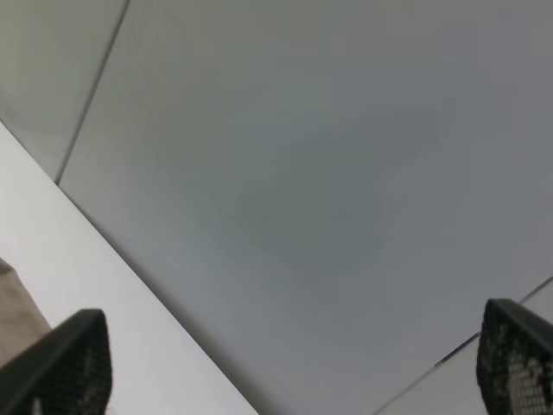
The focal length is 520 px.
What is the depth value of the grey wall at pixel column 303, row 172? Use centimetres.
41.3cm
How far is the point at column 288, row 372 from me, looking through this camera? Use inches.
19.5in
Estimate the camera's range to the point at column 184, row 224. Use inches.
20.2in
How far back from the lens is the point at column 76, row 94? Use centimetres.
54.7cm
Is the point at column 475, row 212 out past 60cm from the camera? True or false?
false
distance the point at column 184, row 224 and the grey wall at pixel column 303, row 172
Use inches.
6.2in
